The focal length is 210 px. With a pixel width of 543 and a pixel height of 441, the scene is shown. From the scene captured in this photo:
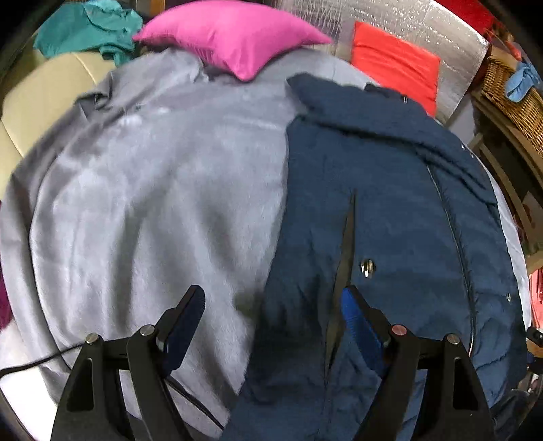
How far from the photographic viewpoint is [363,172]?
0.705 ft

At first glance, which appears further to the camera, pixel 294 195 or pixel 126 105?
pixel 126 105

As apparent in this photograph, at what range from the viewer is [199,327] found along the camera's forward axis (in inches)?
5.39

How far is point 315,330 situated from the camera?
126 mm

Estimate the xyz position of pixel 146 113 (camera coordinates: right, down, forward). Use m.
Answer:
(-0.219, -0.210, 0.273)

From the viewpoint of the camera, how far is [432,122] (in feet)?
0.82

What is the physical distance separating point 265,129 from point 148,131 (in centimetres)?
16.8

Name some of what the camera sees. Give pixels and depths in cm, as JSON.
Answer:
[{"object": "dark blue quilted jacket", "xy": [389, 210], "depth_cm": 18.9}, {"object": "grey blanket", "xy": [162, 203], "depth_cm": 18.1}]

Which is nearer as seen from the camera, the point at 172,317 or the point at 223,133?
the point at 172,317

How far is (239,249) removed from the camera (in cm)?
16.9

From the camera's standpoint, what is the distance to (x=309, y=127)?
24.8 centimetres

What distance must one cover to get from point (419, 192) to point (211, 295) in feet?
0.88

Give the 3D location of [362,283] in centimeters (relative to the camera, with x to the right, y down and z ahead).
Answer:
(6.9, 3.8, 14.4)

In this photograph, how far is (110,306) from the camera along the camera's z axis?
0.425 feet

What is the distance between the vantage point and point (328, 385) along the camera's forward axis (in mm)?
108

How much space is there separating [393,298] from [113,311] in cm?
23.0

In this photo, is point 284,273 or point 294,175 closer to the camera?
point 284,273

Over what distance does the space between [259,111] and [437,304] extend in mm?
339
